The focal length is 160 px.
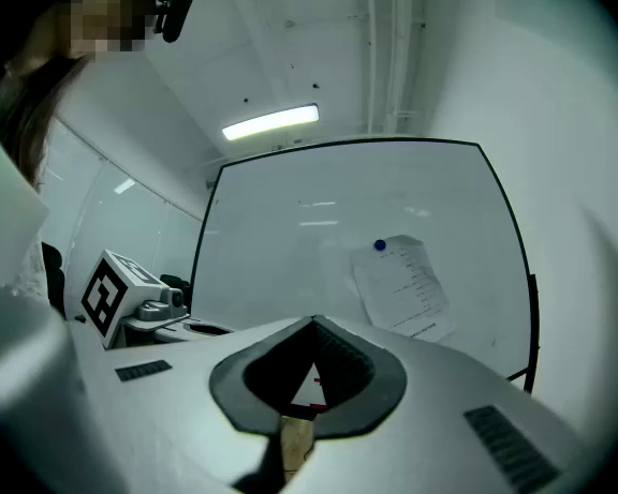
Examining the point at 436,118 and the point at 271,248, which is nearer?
the point at 271,248

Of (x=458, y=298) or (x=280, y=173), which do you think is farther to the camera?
(x=280, y=173)

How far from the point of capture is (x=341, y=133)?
231.2cm

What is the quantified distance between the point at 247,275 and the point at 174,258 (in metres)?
2.945

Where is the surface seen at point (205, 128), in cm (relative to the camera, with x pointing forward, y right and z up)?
(218.6, -187.0, 208.9)

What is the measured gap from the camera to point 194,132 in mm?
2170

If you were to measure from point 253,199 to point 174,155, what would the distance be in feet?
9.160

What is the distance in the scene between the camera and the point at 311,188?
0.531 meters

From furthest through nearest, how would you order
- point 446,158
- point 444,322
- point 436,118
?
point 436,118 > point 446,158 > point 444,322

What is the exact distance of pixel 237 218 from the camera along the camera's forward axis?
0.567m

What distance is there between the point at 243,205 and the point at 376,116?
8.442ft

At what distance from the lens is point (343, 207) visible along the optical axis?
483 millimetres

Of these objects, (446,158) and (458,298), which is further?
(446,158)

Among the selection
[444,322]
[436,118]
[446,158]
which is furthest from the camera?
[436,118]

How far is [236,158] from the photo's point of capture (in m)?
2.765

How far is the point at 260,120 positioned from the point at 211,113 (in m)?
1.316

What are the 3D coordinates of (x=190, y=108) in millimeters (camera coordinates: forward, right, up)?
(1775, -1971, 2221)

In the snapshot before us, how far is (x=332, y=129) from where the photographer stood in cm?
225.7

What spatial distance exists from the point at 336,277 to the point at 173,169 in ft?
10.365

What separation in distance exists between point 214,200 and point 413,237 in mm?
761

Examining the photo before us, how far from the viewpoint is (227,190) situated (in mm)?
627

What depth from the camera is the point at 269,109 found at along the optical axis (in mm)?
1986

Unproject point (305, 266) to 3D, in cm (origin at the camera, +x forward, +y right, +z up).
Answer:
(45.8, -1.1, -5.5)
